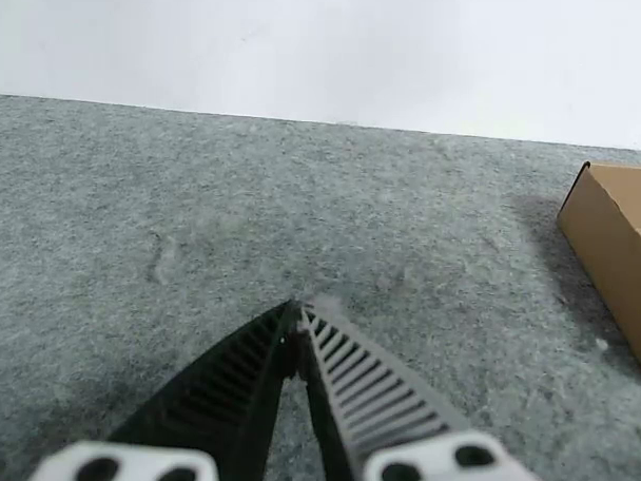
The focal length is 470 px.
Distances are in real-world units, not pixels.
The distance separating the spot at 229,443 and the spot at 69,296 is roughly 8.4 in.
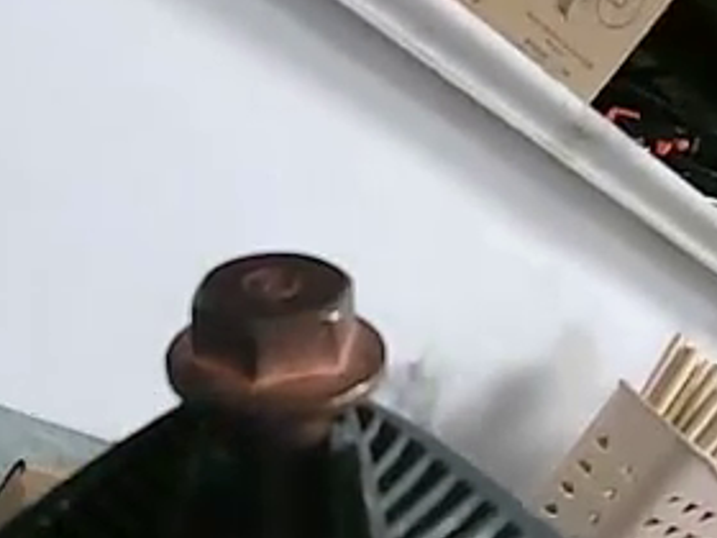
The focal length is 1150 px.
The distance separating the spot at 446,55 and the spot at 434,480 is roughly 17.7 in.
